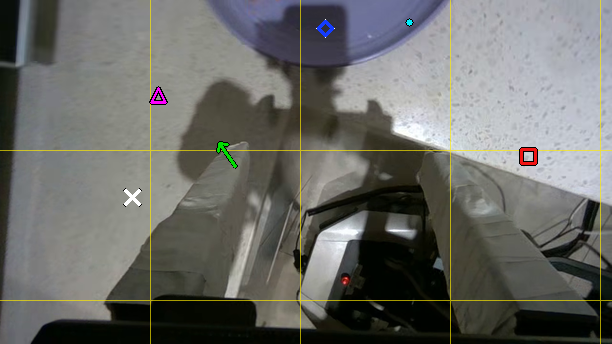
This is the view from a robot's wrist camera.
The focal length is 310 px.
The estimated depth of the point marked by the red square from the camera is 25 cm.
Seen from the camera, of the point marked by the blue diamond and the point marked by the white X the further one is the point marked by the white X.
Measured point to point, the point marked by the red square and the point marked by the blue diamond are 19 cm apart.
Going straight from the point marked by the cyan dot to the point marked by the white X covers 28 cm.
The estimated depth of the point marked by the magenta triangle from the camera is 26 cm.
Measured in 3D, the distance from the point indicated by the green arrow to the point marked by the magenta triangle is 7 cm.
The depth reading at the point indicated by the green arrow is 26 cm.
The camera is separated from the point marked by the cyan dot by 23 cm.
